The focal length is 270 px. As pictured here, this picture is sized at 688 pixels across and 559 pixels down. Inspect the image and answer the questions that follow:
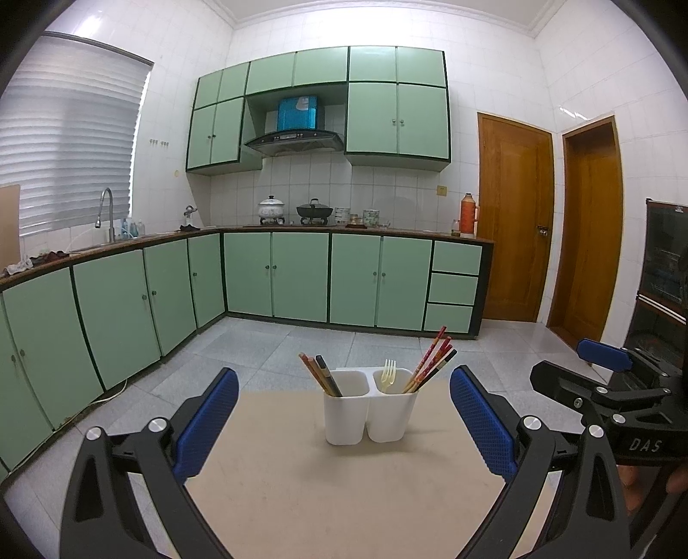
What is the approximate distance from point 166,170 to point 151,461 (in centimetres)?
251.9

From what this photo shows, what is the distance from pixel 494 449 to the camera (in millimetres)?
76

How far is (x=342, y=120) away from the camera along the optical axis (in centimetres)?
206.2

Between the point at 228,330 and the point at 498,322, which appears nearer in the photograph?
the point at 228,330

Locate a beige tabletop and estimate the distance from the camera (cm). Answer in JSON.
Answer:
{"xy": [301, 494], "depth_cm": 29.5}

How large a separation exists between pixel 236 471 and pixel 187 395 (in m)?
1.08

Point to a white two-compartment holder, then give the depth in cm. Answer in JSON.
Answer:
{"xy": [370, 412], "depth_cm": 38.1}

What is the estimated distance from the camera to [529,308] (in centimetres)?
224.3

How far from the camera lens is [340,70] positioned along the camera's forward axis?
153.8cm

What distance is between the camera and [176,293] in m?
1.50

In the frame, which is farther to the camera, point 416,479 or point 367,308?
point 367,308

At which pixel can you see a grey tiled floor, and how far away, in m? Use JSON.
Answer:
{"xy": [345, 345], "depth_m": 1.827}

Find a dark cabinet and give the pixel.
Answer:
[664, 267]

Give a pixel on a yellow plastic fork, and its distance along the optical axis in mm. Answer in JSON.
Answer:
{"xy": [388, 374], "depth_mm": 428}

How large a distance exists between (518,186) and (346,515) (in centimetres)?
269.3

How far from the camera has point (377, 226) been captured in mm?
1922

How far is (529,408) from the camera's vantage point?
3.519ft

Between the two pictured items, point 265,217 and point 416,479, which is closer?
point 416,479

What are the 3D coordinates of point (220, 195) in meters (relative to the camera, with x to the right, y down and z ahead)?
(-1.299, -1.030, 2.437)

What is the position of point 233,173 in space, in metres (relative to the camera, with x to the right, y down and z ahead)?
(-1.141, -1.238, 2.354)

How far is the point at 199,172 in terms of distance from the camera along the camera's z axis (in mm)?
2103

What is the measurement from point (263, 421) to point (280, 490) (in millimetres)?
161
